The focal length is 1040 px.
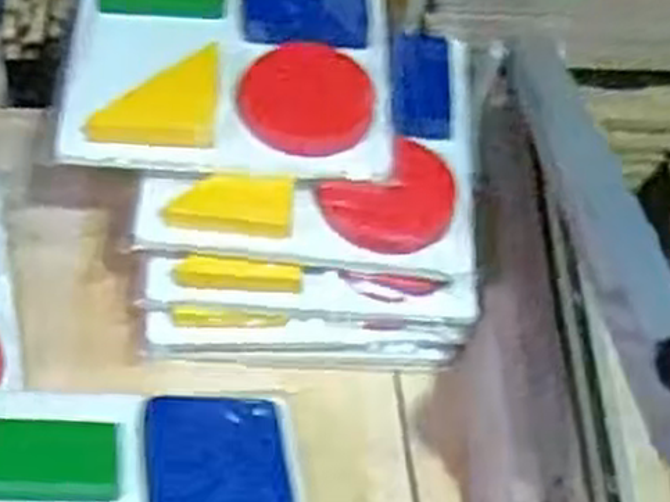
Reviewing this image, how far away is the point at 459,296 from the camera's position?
2.166 feet

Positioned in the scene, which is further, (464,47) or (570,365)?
(464,47)

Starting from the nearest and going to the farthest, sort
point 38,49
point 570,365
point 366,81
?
1. point 570,365
2. point 366,81
3. point 38,49

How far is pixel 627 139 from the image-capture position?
85.4 centimetres

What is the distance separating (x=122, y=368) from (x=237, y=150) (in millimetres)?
156

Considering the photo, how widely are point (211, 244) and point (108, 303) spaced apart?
3.75 inches

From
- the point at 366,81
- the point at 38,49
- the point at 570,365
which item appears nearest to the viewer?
the point at 570,365

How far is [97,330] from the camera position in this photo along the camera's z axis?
668 mm

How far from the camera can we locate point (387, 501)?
0.640m

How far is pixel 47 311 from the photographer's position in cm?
67.4

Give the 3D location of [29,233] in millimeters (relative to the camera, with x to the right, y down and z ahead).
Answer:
(-210, -12, 703)

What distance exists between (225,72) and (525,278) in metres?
0.227

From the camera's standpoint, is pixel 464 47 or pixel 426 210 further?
pixel 464 47

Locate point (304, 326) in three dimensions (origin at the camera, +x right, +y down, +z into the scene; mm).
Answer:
(-19, 47, 653)

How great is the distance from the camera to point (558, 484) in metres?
0.580

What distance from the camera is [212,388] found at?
650 millimetres

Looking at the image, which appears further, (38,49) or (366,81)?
(38,49)

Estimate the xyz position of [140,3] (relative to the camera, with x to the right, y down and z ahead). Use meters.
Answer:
(-0.132, -0.167, 0.708)

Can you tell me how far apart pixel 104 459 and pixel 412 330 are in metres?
0.209

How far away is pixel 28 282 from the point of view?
2.243ft

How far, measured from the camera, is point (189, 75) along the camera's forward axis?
0.663m

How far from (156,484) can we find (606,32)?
0.442 m

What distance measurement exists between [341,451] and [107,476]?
15.8 cm
